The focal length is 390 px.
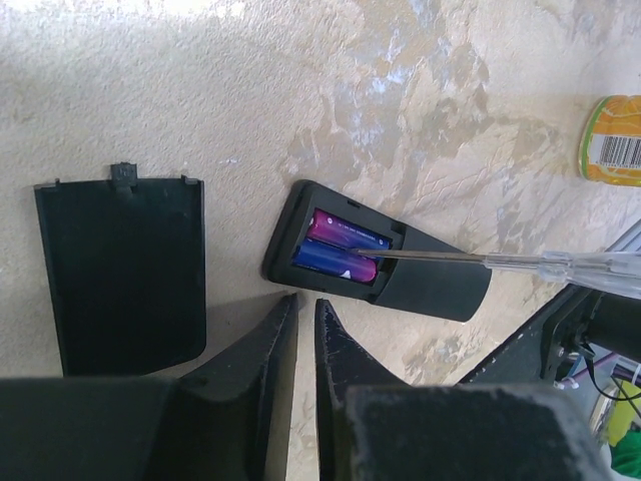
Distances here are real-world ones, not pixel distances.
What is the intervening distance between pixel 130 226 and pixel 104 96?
32mm

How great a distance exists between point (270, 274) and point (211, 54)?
0.07 m

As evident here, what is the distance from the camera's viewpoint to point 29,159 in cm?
8.7

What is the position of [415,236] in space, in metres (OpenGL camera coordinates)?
(0.038, 0.003, -0.170)

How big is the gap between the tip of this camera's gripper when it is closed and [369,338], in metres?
0.06

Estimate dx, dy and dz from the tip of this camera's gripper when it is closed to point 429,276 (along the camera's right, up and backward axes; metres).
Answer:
(0.056, 0.009, -0.034)

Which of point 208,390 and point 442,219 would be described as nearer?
point 208,390

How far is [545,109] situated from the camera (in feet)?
0.79

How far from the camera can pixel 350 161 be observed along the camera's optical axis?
150 mm

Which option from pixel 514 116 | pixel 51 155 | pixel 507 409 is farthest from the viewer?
pixel 514 116

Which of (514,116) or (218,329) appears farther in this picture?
(514,116)

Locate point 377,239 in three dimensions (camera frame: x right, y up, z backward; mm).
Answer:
(20, 2, -156)

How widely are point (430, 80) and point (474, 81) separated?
0.03m

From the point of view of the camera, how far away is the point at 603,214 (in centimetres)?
39.0

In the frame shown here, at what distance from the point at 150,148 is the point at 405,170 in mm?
107

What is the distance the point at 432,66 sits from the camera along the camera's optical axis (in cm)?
16.3

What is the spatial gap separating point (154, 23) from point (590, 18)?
0.27 m

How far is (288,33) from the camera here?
118 millimetres

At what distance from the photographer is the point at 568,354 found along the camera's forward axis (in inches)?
15.90

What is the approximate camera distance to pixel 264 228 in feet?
0.44

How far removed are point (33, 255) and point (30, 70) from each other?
42 millimetres

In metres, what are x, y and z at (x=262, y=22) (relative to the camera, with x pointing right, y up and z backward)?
(-0.019, 0.064, -0.112)

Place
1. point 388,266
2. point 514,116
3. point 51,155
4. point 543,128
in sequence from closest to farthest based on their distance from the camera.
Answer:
point 51,155 → point 388,266 → point 514,116 → point 543,128

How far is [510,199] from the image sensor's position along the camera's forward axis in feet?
0.81

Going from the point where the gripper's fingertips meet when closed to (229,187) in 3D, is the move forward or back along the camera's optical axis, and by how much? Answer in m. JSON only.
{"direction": "back", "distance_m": 0.027}

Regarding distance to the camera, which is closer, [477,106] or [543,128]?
[477,106]

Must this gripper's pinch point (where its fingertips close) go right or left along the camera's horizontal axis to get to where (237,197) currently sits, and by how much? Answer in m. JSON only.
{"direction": "left", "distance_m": 0.020}
